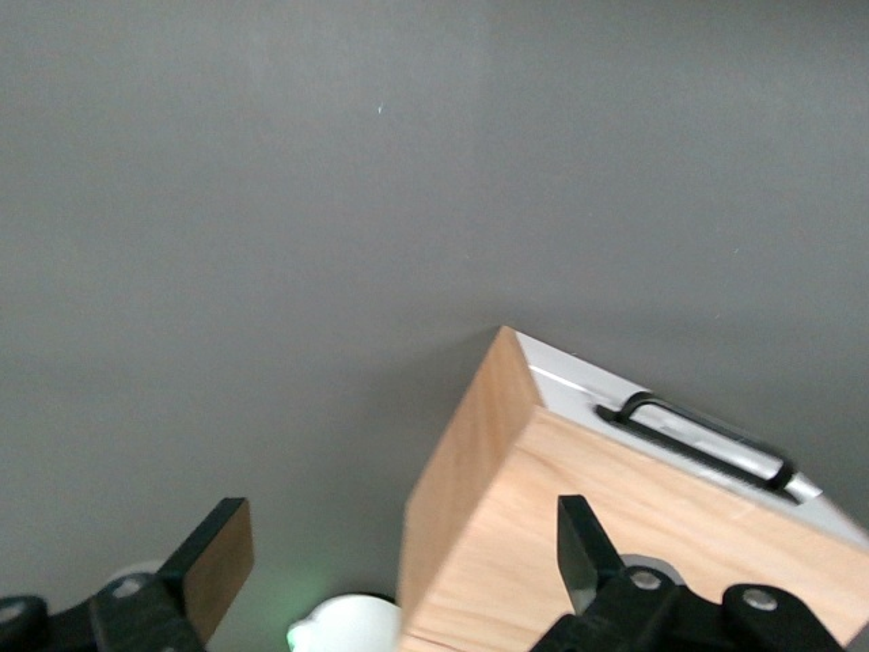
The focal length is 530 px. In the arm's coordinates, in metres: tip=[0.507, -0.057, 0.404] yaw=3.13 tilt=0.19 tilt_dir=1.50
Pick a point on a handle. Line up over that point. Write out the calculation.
Handle: pixel (777, 482)
Where the gripper would land: (432, 281)
Error right in the image: about 0.302 m
Error up in the image: about -0.154 m
Image right, in the arm's axes = (cos(yaw), sin(yaw)) = (cos(3.13), sin(3.13)) = (-1.000, 0.012)
Image up, in the arm's axes = (-sin(yaw), cos(yaw)) = (-0.012, -1.000)
Move = error right * image right + error up * image up = 0.302 * (-1.000, 0.012) + (-0.154) * (-0.012, -1.000) = (-0.300, 0.158) m
New position = tip + move = (0.507, -0.057) + (-0.300, 0.158) = (0.207, 0.101) m
Length of the move = sqrt((-0.300)^2 + 0.158^2) = 0.339 m
Lined up already (within 0.02 m)? 0.339 >= 0.02, so no
